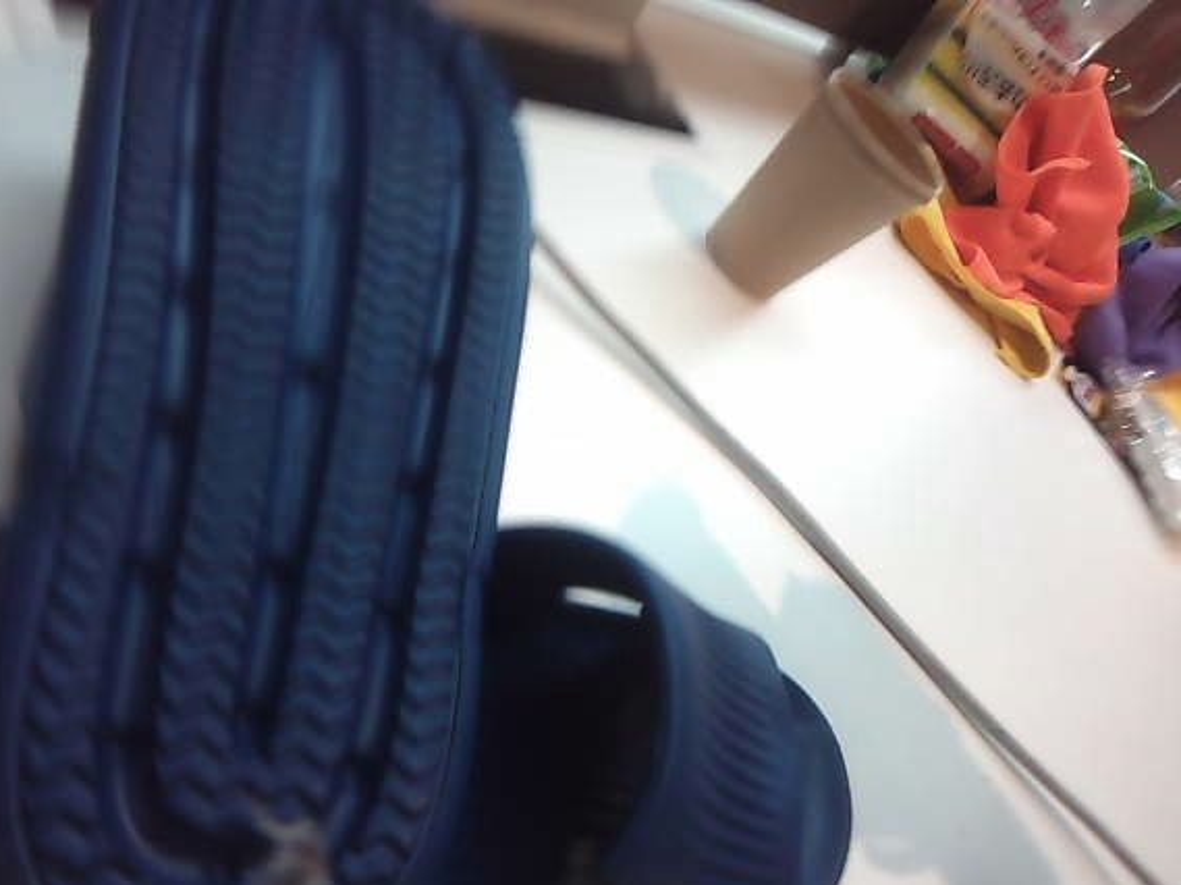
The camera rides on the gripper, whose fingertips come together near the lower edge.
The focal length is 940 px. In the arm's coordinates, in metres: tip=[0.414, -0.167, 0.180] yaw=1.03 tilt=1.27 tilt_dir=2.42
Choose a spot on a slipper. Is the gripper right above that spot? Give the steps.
Slipper: pixel (229, 628)
Where the gripper would land: below the picture
Offset right in the picture ≈ -0.015 m
Offset up in the picture ≈ 0.062 m
Picture right, in the arm's axes = (cos(yaw), sin(yaw)) = (cos(1.03), sin(1.03)) = (0.515, 0.857)
Picture up, in the arm's axes = (-sin(yaw), cos(yaw)) = (-0.857, 0.515)
Move = offset right · picture right + offset up · picture up = -0.015 · (0.515, 0.857) + 0.062 · (-0.857, 0.515) = (-0.061, 0.019) m
New position = tip + move = (0.414, -0.167) + (-0.061, 0.019) = (0.353, -0.148) m
Length of the move = √((-0.061)² + 0.019²) = 0.064 m
Lined up (within 0.02 m)? 0.064 ≥ 0.02, so no
